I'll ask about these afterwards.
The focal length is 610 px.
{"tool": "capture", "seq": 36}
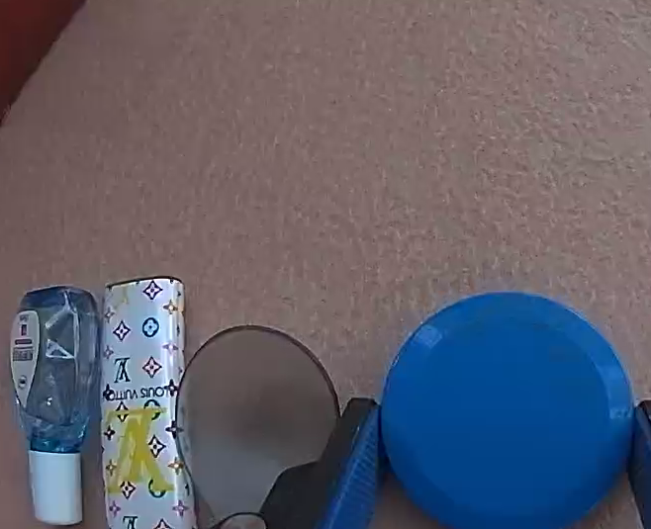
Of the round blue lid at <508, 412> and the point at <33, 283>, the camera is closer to the round blue lid at <508, 412>.
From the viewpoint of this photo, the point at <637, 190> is 13.2 cm away.
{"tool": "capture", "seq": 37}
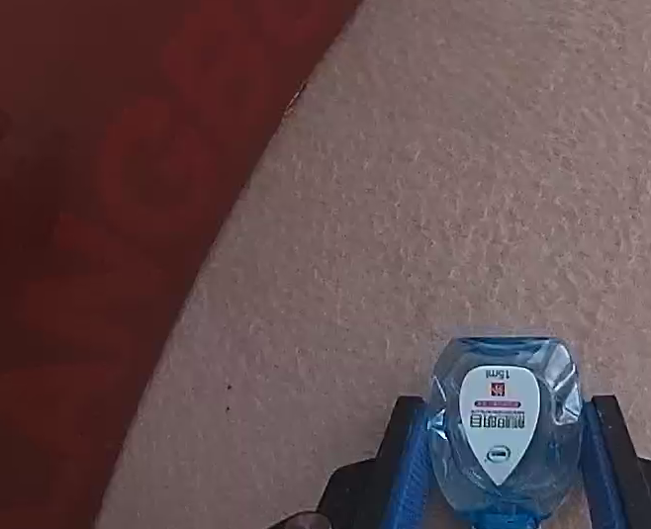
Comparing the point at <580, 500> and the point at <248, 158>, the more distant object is the point at <248, 158>.
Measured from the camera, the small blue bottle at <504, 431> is 10.3 cm away.
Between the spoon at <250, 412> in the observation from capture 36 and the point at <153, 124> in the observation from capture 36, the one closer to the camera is the spoon at <250, 412> in the observation from capture 36.
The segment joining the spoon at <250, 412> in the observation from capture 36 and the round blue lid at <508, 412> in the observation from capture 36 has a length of 5.7 cm.
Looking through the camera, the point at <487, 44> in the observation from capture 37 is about 15.1 cm away.
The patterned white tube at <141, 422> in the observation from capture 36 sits 12.9 cm from the camera.
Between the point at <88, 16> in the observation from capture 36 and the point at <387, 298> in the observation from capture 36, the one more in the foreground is the point at <387, 298> in the observation from capture 36.
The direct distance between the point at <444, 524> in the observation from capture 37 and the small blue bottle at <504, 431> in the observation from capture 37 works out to 3.0 cm.
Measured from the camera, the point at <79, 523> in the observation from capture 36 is 13.6 cm away.
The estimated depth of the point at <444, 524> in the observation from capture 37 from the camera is 11.9 cm.
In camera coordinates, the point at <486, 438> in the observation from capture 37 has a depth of 10.4 cm.
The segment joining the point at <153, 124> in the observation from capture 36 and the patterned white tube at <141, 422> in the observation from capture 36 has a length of 8.5 cm.
